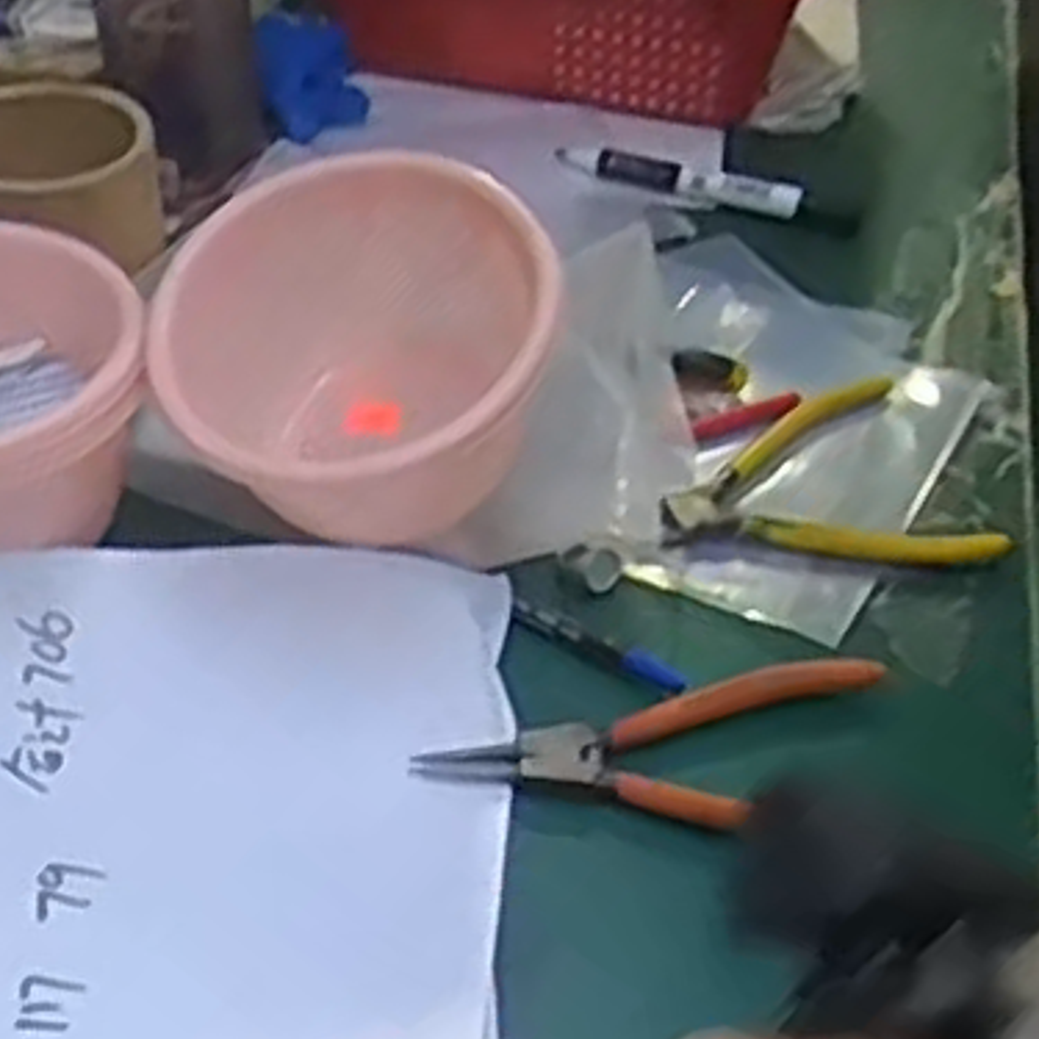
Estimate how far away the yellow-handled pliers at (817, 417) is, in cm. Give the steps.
Edges: (662, 510), (1012, 538)
True size parallel to the image plane ≈ 15.0 cm
Size in pixels = √((1012 − 662)² + (538 − 510)²) = 351 px
Focal length ≈ 1570 px
Depth = focal length × true size / size in pixels = 1570 × 15.0 / 351 = 67.1 cm
